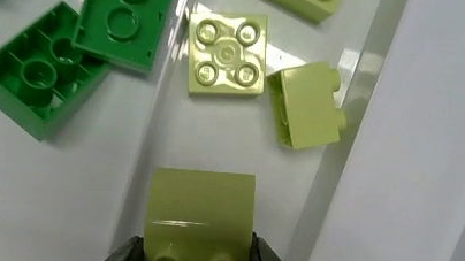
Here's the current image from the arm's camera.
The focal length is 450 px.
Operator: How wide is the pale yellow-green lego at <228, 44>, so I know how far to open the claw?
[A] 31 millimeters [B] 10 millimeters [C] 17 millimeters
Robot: [A]
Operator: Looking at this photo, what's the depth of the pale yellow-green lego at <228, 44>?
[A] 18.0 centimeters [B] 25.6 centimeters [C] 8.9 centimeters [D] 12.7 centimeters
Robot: [A]
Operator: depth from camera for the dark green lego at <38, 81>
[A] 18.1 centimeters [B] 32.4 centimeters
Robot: [A]
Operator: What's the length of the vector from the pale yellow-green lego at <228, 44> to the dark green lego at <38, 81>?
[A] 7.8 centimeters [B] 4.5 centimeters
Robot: [A]
